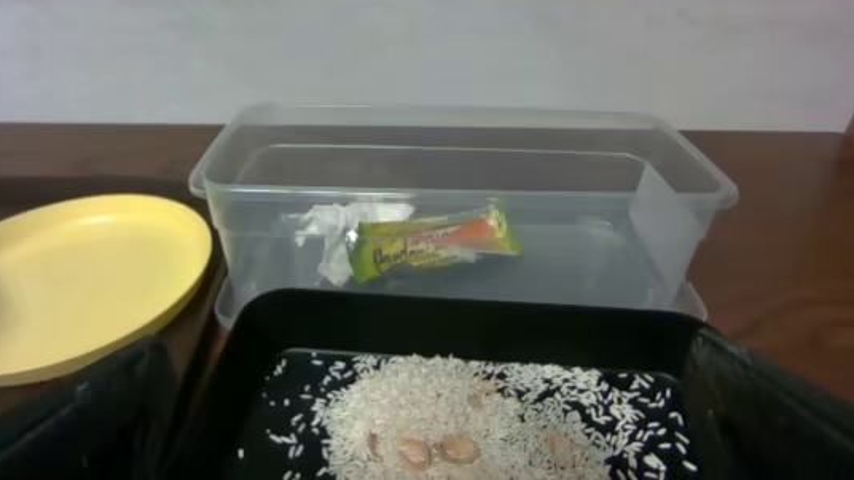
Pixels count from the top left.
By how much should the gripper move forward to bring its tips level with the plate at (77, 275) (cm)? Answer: 23.6 cm.
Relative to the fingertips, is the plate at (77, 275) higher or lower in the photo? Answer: Higher.
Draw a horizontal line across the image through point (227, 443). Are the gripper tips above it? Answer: Yes.
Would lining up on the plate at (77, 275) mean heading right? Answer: No.
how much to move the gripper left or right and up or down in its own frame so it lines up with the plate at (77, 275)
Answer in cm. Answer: Left by 24.6 cm / down by 13.7 cm.
